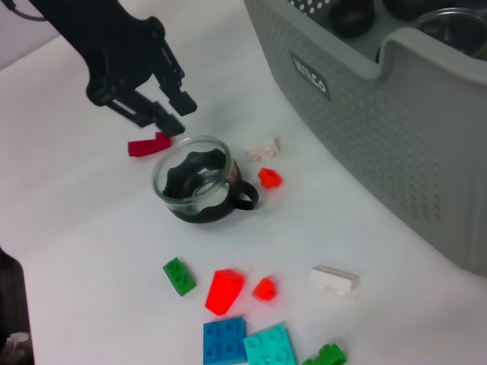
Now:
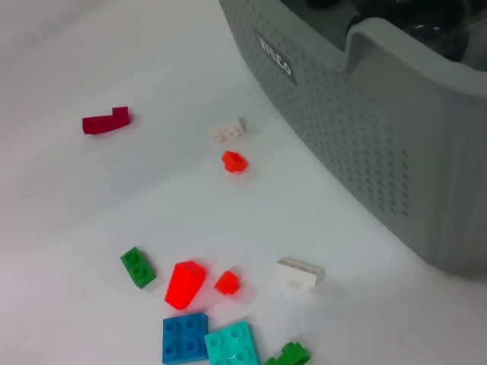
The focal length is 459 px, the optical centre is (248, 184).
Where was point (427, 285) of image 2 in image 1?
[460, 290]
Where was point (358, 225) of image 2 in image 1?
[391, 234]
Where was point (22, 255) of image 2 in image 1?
[70, 266]
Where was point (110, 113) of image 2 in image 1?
[153, 137]
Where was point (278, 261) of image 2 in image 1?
[313, 267]
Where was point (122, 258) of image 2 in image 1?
[164, 267]
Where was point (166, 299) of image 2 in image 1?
[206, 305]
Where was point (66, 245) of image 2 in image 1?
[112, 257]
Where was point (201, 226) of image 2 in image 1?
[238, 237]
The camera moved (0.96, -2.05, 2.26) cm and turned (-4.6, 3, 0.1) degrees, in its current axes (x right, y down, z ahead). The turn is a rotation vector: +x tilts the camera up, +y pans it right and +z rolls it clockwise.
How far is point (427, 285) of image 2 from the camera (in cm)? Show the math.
Same point in image 1: (460, 290)
Lens distortion: small
Without the rotation = (460, 290) rotated by (4.6, -3, -0.1) degrees = (429, 250)
Parallax in y = 250 - 285 = -35 px
Pixels from centre = 250 - 184 = 66 px
Depth = (focal length · move down - pixels from centre · move ahead) / parallax = (459 · (-2.05) - 66 · 2.26) / (-35) = (-940.95 - 149.16) / (-35) = -1090.11 / (-35) = 31.1 cm
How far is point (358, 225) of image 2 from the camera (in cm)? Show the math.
Same point in image 1: (391, 234)
Lens distortion: small
Without the rotation = (391, 234) rotated by (4.6, -3, -0.1) degrees = (364, 196)
Parallax in y = 196 - 225 = -29 px
Pixels from centre = 196 - 184 = 12 px
Depth = (focal length · move down - pixels from centre · move ahead) / parallax = (459 · (-2.05) - 12 · 2.26) / (-29) = (-940.95 - 27.12) / (-29) = -968.07 / (-29) = 33.4 cm
